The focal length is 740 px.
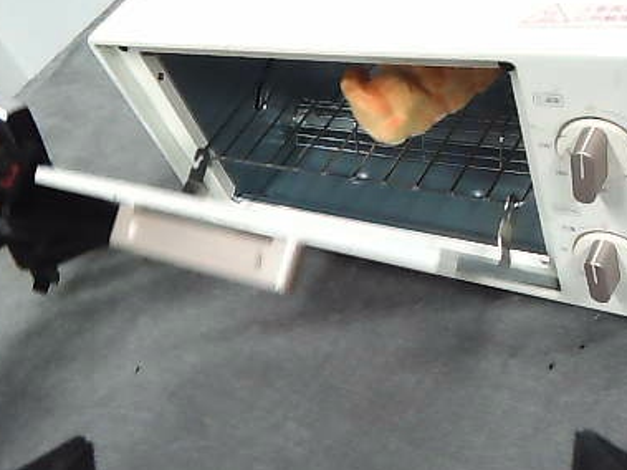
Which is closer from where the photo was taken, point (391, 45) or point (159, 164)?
point (391, 45)

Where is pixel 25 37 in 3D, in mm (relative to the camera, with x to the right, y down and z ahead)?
(-581, -398, 1559)

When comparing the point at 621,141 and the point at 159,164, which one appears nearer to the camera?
the point at 621,141

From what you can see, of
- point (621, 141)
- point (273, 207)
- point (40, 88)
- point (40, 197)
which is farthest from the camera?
point (40, 88)

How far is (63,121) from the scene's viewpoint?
0.874m

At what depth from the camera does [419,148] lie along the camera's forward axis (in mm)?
579

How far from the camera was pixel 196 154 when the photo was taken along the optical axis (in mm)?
559

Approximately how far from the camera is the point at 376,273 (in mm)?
541

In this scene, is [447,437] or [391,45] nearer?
[391,45]

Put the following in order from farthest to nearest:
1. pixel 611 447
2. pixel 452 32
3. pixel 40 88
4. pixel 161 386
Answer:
pixel 40 88 > pixel 161 386 > pixel 452 32 > pixel 611 447

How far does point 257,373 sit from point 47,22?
1182 mm

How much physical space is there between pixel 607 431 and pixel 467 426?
0.255 ft

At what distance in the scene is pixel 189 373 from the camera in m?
0.541

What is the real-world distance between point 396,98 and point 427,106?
0.019 metres

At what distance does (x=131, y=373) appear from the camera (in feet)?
1.844

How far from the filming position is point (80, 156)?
80.7cm

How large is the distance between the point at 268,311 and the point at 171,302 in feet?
0.306

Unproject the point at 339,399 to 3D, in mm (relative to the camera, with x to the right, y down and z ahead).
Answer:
(17, 107, 478)

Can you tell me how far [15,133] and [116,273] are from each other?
0.188 metres

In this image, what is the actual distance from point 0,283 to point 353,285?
1.162 feet

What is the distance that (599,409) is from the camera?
1.352 feet

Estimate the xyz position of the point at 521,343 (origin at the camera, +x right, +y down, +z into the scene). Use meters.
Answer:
(0.130, 0.068, 0.458)

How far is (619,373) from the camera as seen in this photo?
1.387ft
